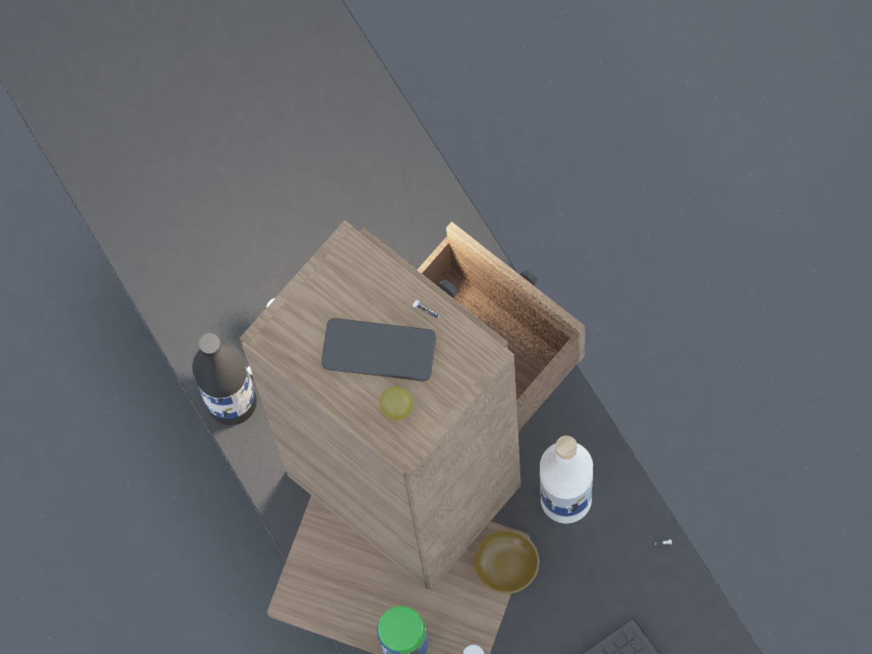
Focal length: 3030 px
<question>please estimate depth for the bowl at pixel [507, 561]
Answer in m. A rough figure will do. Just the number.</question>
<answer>4.5</answer>
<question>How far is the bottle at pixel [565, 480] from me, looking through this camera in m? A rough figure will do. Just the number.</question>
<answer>4.3</answer>
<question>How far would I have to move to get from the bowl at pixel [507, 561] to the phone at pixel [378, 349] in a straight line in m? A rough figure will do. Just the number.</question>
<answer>0.7</answer>
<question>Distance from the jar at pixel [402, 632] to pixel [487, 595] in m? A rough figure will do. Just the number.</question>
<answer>0.2</answer>
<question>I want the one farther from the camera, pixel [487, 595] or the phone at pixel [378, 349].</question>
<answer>pixel [487, 595]</answer>
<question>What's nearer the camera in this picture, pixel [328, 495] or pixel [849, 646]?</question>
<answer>pixel [328, 495]</answer>
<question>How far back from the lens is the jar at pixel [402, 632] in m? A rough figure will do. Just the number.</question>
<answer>4.3</answer>
